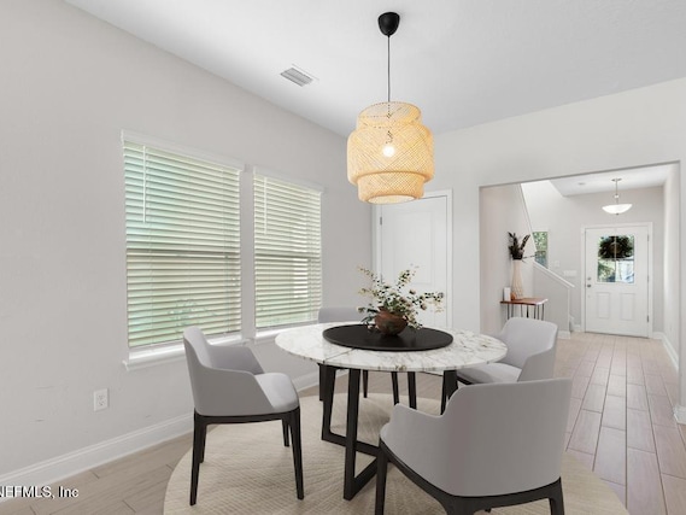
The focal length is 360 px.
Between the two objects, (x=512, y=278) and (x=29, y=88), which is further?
(x=512, y=278)

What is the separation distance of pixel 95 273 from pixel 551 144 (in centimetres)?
395

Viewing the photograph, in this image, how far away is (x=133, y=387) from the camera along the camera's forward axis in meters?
2.35

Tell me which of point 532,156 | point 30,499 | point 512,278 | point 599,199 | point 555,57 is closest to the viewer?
point 30,499

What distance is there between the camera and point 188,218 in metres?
2.71

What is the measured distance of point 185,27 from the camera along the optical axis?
7.54ft

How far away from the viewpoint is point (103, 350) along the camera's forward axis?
7.22 feet

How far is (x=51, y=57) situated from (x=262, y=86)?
1.47 m

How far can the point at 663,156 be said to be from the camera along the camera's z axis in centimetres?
307

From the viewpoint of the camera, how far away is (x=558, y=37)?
2.45 metres

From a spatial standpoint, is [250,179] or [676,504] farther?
[250,179]

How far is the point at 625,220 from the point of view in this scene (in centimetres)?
684

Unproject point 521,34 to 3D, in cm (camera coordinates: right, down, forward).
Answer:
(116, -145, 241)

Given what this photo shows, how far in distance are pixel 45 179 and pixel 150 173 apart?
0.61m

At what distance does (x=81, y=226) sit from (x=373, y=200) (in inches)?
70.6

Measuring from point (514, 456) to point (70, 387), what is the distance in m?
2.31

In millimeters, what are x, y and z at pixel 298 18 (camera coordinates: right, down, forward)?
(-278, -1466, 2219)

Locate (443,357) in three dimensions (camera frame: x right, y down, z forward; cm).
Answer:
(47, 47, 173)

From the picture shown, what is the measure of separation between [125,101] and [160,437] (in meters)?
2.28

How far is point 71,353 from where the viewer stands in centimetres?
206

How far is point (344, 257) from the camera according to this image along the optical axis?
4207 mm

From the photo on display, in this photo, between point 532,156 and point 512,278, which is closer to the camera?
point 532,156

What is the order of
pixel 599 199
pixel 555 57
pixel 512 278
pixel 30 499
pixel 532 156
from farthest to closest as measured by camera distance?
pixel 599 199, pixel 512 278, pixel 532 156, pixel 555 57, pixel 30 499
